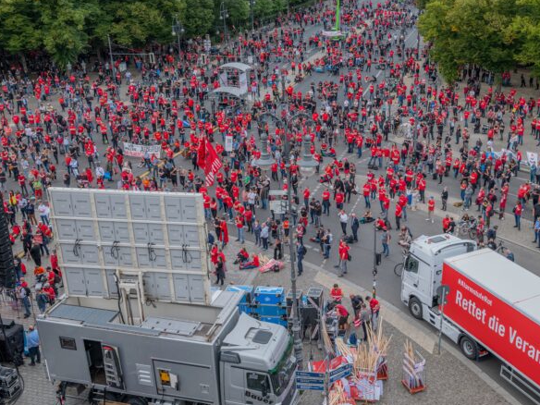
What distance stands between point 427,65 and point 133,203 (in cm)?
5286

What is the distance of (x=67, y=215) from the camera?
61.1 feet

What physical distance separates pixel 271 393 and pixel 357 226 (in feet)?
44.0

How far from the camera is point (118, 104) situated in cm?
5072

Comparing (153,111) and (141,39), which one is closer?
(153,111)

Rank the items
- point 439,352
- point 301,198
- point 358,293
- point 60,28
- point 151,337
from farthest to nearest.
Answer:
point 60,28
point 301,198
point 358,293
point 439,352
point 151,337

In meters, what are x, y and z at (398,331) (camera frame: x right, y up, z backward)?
(4.47, -4.47, -22.57)

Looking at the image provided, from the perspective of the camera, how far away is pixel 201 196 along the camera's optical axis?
17115 mm

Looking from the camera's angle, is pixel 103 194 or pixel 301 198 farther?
pixel 301 198

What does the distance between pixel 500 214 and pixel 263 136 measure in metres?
17.3

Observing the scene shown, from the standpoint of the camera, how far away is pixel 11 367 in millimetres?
21076

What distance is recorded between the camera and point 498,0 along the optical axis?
167ft

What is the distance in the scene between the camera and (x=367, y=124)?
47.5 meters

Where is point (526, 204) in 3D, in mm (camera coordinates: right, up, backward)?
(13389, -102, -33593)

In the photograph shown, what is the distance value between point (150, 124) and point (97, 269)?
31681 millimetres

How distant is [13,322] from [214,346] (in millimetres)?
8115

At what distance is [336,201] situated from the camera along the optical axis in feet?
109

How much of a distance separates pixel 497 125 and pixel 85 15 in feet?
127

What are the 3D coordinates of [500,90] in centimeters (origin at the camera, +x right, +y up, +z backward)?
(1976, 965, -5567)

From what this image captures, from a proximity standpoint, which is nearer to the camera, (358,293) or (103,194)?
(103,194)

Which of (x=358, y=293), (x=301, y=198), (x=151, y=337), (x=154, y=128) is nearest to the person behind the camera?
(x=151, y=337)

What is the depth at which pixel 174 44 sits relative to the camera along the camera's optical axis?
75.1m

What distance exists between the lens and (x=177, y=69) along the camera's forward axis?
66062 millimetres
